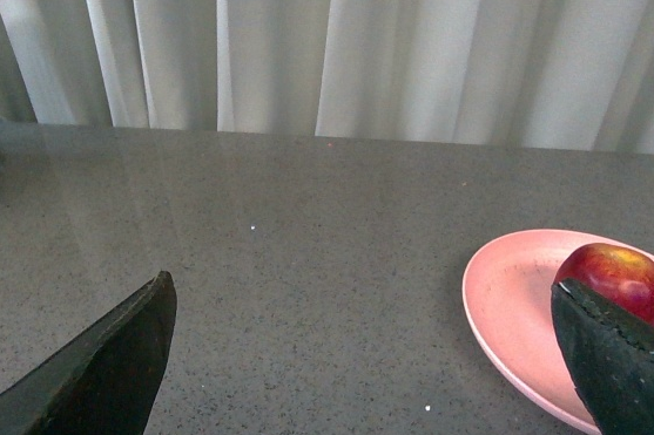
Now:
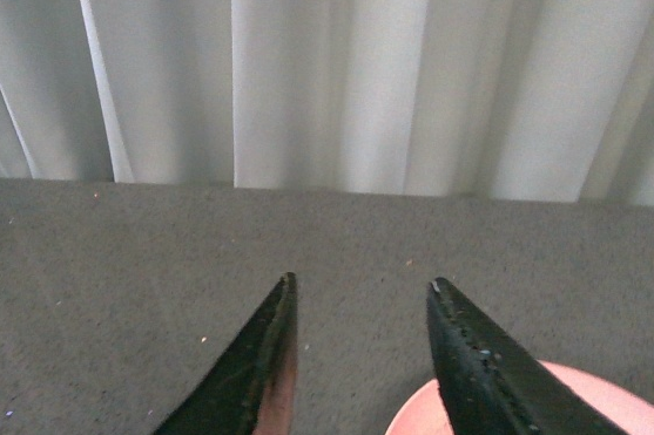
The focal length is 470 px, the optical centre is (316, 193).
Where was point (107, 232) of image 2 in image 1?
[223, 163]
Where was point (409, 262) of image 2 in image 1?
[463, 184]
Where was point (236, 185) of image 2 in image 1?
[317, 134]
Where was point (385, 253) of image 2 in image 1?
[444, 179]
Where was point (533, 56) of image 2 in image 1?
[560, 28]
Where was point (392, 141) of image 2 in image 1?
[447, 95]
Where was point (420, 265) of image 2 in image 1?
[473, 186]
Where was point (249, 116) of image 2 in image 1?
[335, 74]
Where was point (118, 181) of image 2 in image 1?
[220, 130]
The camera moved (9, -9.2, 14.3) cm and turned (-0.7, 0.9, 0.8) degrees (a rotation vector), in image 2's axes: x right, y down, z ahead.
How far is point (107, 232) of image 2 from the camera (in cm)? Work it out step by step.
In image 1: (223, 163)
Lens distortion: small
Corrected for the turn = (223, 163) rotated by (0.7, -0.9, -0.8) degrees = (215, 158)
Disparity in x = 215 - 107 = 108 px
Pixels from centre = 215 - 316 = -101 px
Depth = (focal length * move right - pixels from centre * move ahead) / disparity = (470 * 9 - (-101) * 14.3) / 108 = (4230 - (-1444.3)) / 108 = 5674.3 / 108 = 52.5 cm
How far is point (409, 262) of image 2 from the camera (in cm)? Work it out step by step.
In image 1: (463, 184)
Lens distortion: small
Corrected for the turn = (463, 184) rotated by (0.7, -0.9, -0.8) degrees = (455, 176)
Disparity in y = 176 - 262 = -86 px
Pixels from centre = 176 - 193 = -17 px
Depth = (focal length * move down - pixels from centre * move ahead) / disparity = (470 * (-9.2) - (-17) * 14.3) / (-86) = (-4324 - (-243.1)) / (-86) = -4080.9 / (-86) = 47.5 cm
